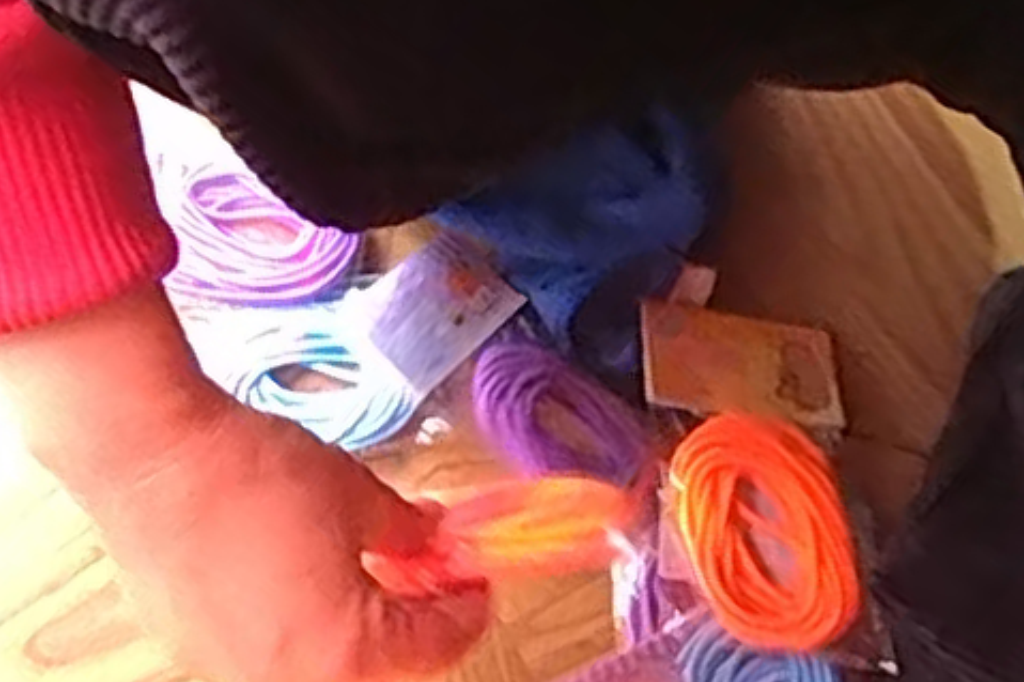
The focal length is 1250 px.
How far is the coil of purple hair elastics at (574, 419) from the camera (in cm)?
52.1
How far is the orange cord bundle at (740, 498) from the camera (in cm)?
52.4
